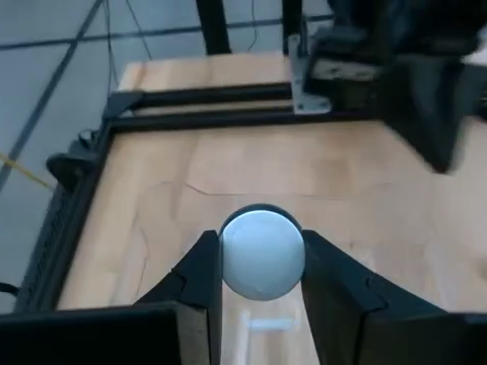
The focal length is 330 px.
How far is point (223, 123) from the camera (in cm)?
49.0
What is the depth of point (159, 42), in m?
2.167
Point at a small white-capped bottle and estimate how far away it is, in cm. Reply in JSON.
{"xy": [261, 251], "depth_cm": 9.5}
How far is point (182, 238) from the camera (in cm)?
40.2
